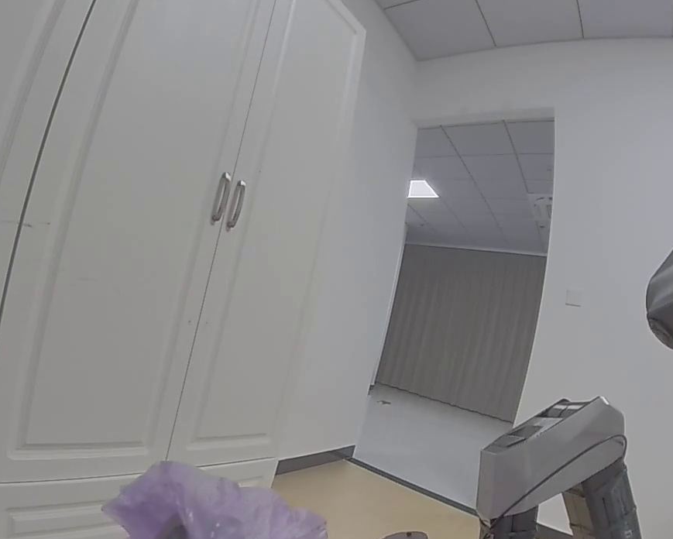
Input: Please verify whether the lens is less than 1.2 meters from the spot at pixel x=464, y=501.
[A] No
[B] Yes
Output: [A]
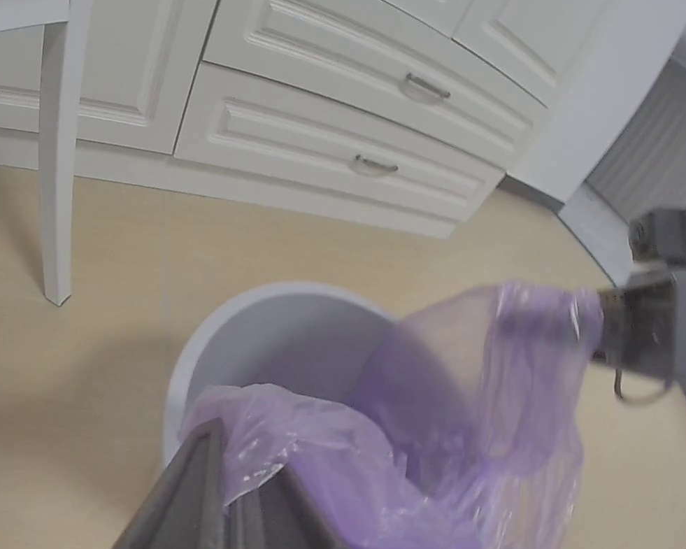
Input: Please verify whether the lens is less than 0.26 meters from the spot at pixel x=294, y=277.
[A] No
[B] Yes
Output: [A]
